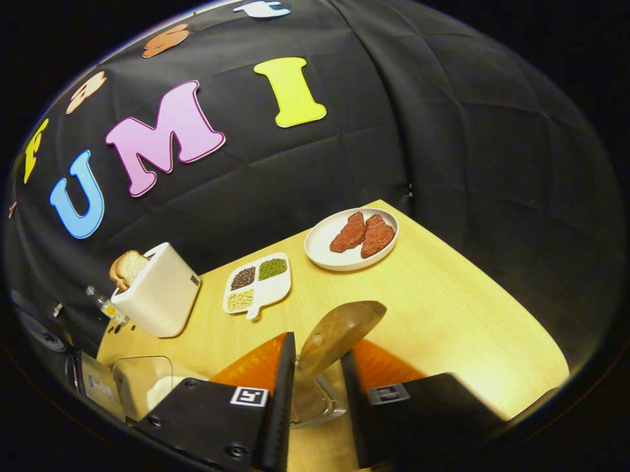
Input: Tell me the distance from the camera to the spot at (335, 245). Measure in cm.
Output: 41.1
Input: What depth does the camera see the spot at (204, 202) at? Measure in cm.
Output: 54.3
Input: Would you say the spot at (231, 223) is behind the spot at (142, 300), depth-wise, from the camera's view? Reply YES or NO.
Output: YES
Input: Give me the depth of the spot at (344, 145). Measure in cm.
Output: 59.1
Input: Does the camera see the spot at (392, 210) from a shorter distance than the spot at (247, 318)? Reply YES or NO.
Output: NO
